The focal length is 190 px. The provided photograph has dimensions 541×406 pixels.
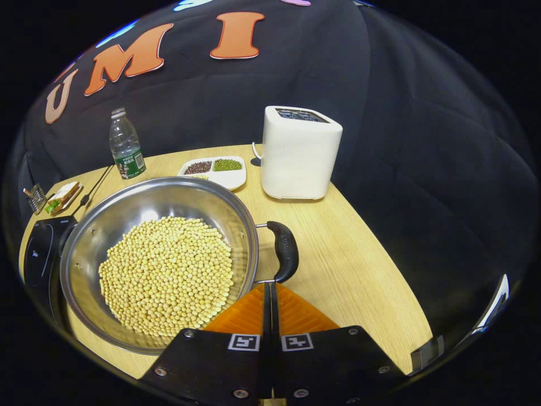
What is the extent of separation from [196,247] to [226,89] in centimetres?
55.8

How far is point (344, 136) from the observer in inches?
25.39

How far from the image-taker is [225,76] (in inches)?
17.32

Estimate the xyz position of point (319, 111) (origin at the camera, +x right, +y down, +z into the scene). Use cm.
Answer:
(18.0, -38.2, 56.9)

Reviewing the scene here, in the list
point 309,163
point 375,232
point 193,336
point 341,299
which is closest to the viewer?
point 193,336

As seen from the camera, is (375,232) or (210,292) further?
(375,232)

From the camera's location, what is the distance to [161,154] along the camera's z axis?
1.859 feet

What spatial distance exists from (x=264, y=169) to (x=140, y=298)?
0.292 m

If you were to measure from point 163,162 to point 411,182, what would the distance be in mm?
835

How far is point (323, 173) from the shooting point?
0.287 metres

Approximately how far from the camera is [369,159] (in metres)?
0.640

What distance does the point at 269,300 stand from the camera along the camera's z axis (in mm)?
109

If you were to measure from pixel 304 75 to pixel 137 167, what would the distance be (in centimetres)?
59.8

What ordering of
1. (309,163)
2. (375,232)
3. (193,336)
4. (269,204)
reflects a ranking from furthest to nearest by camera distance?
(375,232)
(269,204)
(309,163)
(193,336)

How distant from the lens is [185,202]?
24.4 centimetres

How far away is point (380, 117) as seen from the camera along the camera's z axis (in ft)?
1.725

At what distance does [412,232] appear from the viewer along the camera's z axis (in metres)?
0.521

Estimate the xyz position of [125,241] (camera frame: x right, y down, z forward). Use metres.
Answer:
(-0.215, 0.063, 0.198)

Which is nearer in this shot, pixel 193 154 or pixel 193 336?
pixel 193 336

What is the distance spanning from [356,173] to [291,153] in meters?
0.573

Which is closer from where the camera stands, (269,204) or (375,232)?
(269,204)

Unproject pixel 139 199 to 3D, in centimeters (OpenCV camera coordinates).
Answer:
(-20.0, -0.8, 22.3)

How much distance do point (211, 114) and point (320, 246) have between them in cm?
56.7
